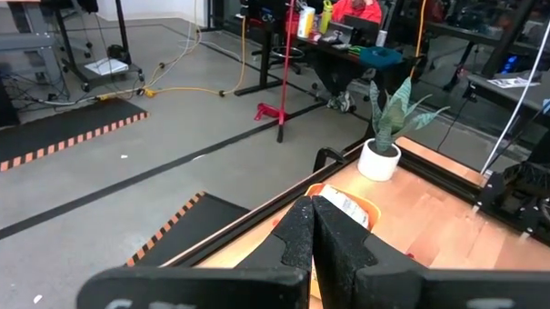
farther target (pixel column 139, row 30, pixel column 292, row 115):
pixel column 139, row 30
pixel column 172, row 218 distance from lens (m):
1.59
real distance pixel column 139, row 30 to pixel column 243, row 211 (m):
3.80
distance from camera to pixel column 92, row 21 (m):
3.76
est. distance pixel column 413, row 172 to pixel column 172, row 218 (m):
1.25
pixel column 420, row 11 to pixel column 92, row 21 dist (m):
3.90
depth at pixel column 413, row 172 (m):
0.81
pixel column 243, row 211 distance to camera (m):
1.64
